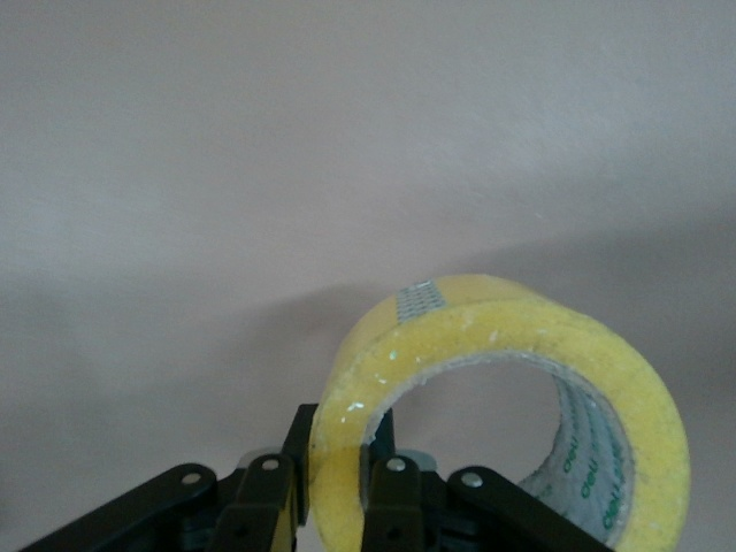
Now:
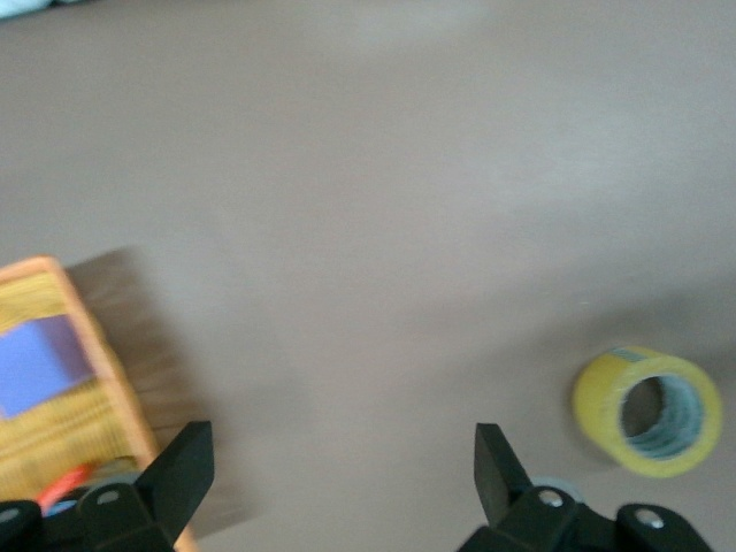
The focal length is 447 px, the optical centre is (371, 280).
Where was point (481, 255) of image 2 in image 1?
[389, 128]
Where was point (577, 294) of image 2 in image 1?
[537, 205]
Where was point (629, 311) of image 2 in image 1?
[611, 236]
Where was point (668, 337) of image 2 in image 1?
[661, 279]
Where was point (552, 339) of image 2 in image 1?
[493, 273]
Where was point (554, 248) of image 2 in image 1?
[508, 127]
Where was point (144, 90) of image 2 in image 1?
out of view
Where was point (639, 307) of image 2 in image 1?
[626, 232]
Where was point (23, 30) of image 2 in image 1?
out of view
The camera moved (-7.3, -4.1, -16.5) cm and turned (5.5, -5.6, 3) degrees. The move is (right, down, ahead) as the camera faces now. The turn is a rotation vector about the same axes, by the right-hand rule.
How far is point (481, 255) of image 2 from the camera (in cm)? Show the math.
Same point in image 1: (389, 128)
Lens distortion: small
Corrected for the turn = (389, 128) rotated by (-5.5, 5.6, -3) degrees = (425, 172)
Parallax in y = 172 - 255 = -83 px
Pixels from centre = 172 - 280 = -108 px
Depth = (focal length × move down - pixels from centre × move ahead) / parallax = (447 × (-4.1) - (-108) × (-16.5)) / (-83) = (-1832.7 - 1782) / (-83) = -3614.7 / (-83) = 43.6 cm
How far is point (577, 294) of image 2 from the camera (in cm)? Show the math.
Same point in image 1: (537, 205)
Lens distortion: small
Corrected for the turn = (537, 205) rotated by (-5.5, 5.6, -3) degrees = (583, 236)
Parallax in y = 236 - 294 = -58 px
Pixels from centre = 236 - 280 = -44 px
Depth = (focal length × move down - pixels from centre × move ahead) / parallax = (447 × (-4.1) - (-44) × (-16.5)) / (-58) = (-1832.7 - 726) / (-58) = -2558.7 / (-58) = 44.1 cm
